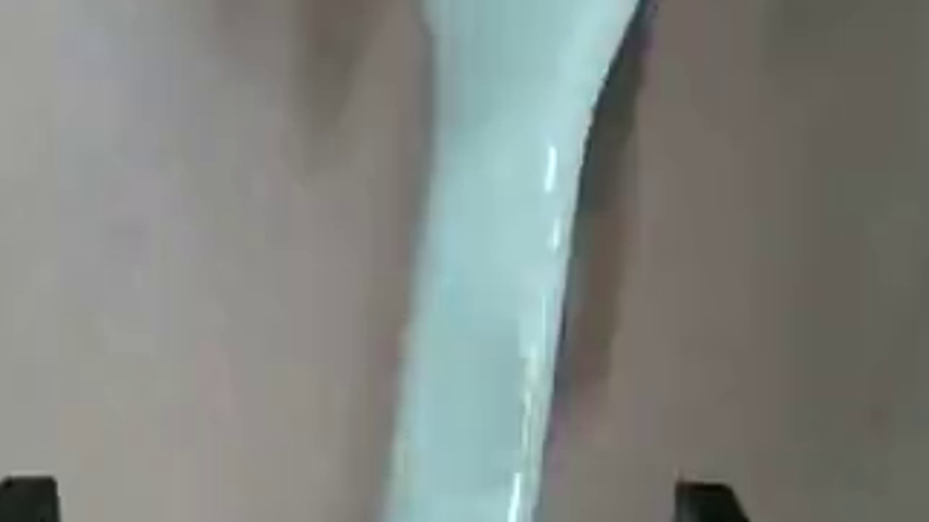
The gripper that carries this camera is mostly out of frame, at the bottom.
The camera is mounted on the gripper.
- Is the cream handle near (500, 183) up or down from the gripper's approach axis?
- up
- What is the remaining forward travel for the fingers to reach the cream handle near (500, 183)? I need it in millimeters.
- 42 millimeters
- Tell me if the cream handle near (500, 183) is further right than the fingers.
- yes
